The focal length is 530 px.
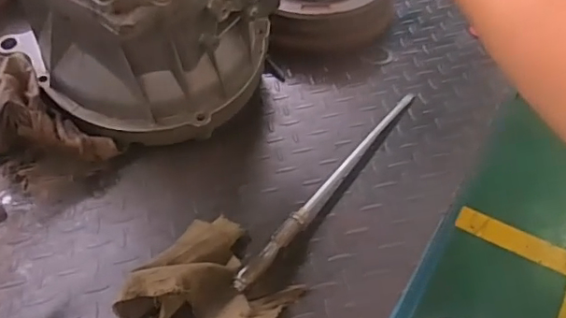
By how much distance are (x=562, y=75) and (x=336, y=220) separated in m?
0.333

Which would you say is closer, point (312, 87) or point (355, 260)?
point (355, 260)

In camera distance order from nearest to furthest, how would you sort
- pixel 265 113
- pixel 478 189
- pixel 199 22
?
pixel 199 22 < pixel 265 113 < pixel 478 189

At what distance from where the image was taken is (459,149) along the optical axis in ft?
2.170

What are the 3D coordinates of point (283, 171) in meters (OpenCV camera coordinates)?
(0.001, 0.015, 0.641)

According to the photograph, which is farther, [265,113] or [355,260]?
[265,113]

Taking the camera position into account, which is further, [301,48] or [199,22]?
[301,48]

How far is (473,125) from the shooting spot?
687 millimetres

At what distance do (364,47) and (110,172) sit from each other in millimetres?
417

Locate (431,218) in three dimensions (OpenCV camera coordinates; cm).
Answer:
(16.5, 6.6, 58.3)

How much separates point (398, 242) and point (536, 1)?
32.0 cm

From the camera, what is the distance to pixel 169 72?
608 millimetres

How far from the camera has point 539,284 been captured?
1.298m

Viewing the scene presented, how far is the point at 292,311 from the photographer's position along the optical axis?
1.658 ft

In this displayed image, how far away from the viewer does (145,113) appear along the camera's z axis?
0.628 metres

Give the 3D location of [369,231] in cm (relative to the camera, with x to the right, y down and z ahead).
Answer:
(9.5, 7.9, 57.7)

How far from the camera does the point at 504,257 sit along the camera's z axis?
1344 millimetres

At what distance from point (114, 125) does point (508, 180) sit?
1.100 meters

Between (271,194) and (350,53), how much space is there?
296 millimetres

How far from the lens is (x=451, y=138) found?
26.63 inches

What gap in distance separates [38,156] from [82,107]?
86 mm

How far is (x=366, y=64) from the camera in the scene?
0.788 m

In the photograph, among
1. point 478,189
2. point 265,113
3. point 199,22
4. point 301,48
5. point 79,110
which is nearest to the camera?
point 199,22
